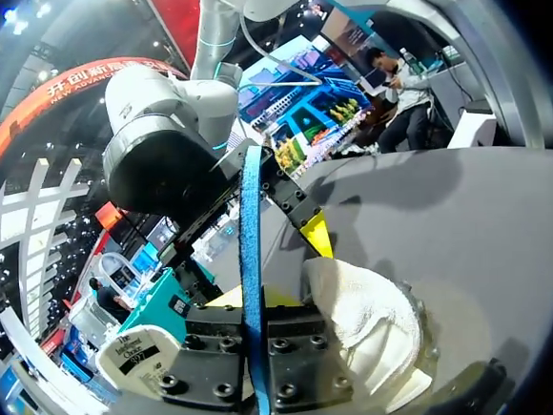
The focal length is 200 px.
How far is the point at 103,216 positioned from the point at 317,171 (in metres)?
7.38

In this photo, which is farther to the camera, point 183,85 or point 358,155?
point 358,155

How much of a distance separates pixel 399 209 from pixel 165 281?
528 mm

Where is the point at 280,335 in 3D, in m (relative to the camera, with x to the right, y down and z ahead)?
(0.002, 0.050, 0.067)

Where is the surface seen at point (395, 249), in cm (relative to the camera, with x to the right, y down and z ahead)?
(14.0, 4.8, 20.3)

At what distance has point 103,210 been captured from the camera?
5021 millimetres

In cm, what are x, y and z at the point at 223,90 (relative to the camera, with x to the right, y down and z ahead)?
(-7.8, -18.1, 26.5)

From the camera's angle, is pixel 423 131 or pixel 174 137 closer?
pixel 174 137

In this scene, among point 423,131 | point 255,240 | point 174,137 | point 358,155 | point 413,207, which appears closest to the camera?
point 255,240

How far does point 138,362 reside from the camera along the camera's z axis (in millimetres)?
86

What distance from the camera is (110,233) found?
505.8cm

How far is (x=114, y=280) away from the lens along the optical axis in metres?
4.12

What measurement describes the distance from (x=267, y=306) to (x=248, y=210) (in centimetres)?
4.7

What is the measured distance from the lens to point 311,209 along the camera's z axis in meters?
0.13

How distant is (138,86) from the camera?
0.520 feet

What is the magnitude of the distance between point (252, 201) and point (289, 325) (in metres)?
0.05

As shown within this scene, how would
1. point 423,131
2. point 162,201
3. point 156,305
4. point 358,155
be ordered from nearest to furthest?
point 162,201, point 156,305, point 423,131, point 358,155

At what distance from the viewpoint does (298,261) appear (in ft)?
1.17

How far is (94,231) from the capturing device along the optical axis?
484.8cm

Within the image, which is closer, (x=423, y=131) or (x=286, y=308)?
(x=286, y=308)

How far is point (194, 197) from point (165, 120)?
6.6cm

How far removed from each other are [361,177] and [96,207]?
26.085 feet

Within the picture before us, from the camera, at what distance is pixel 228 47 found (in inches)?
15.06
